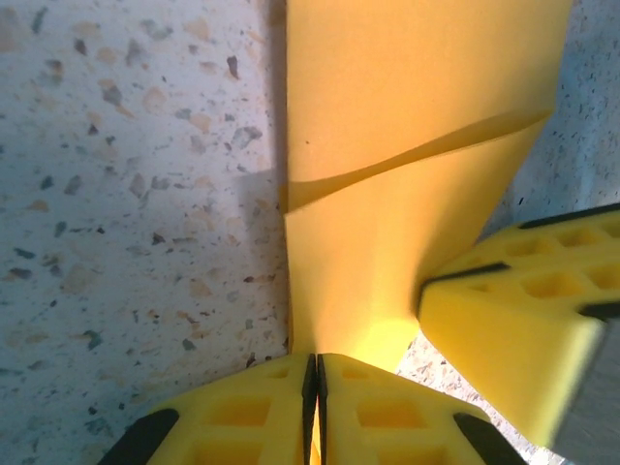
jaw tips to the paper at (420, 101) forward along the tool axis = 3 cm
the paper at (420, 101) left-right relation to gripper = Right
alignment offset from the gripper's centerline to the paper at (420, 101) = Right by 2 cm / up by 6 cm
